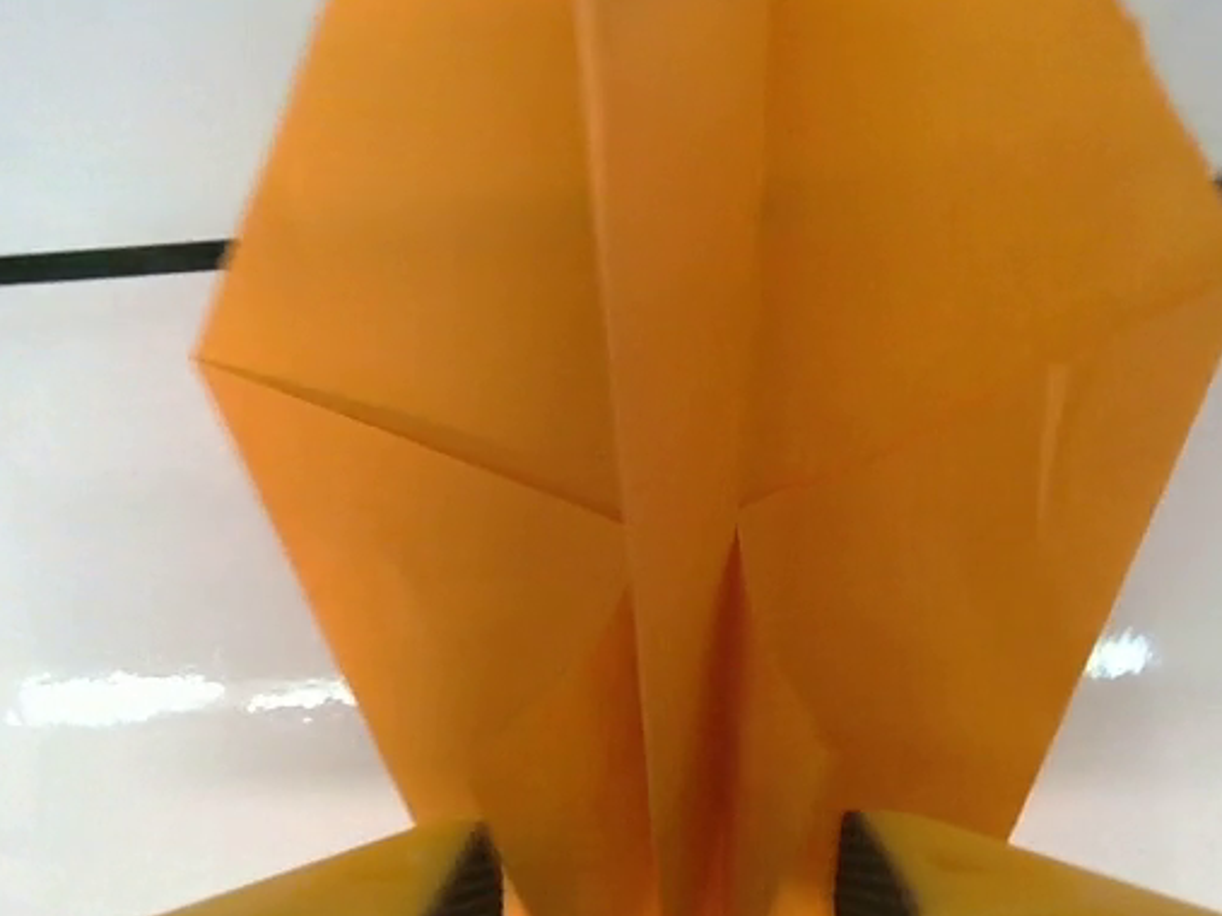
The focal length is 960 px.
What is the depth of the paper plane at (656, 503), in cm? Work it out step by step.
True size ≈ 11.4 cm
Opposite edges: (266, 503), (1155, 503)
Apparent size = 1155 − 266 = 889 px
Depth = focal length × true size / apparent size = 960 × 11.4 / 889 = 12.3 cm
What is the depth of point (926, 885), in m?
0.073
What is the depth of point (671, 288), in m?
0.120
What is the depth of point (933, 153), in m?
0.122
